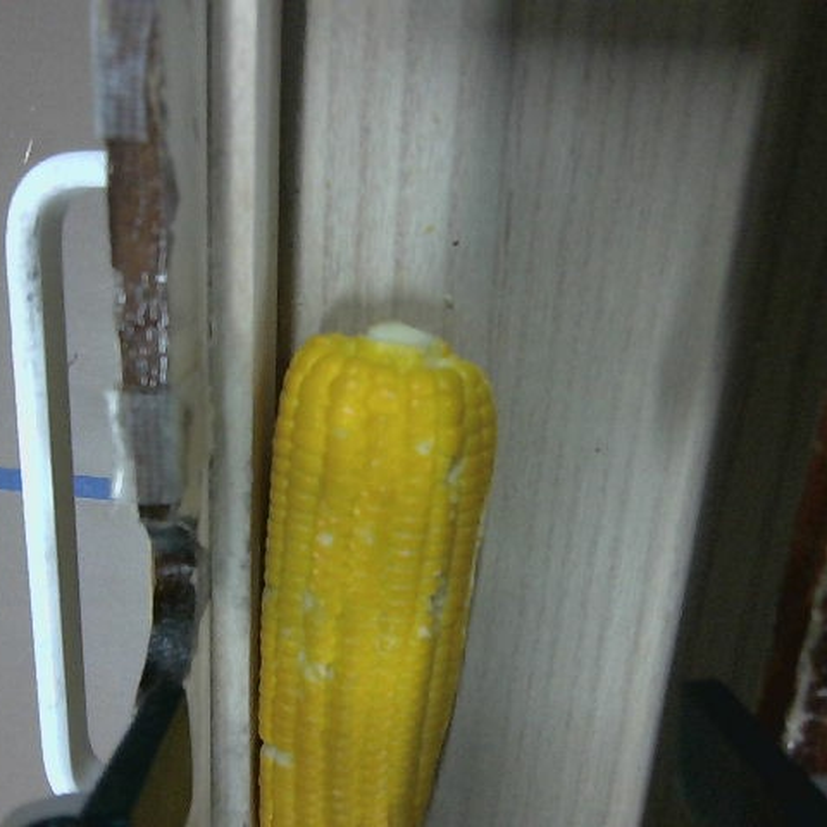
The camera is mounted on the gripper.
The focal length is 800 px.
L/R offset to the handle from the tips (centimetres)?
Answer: Left by 7.6 cm
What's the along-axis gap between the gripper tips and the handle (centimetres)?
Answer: 1.9 cm
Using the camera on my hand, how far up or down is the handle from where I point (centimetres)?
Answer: Up by 10.6 cm
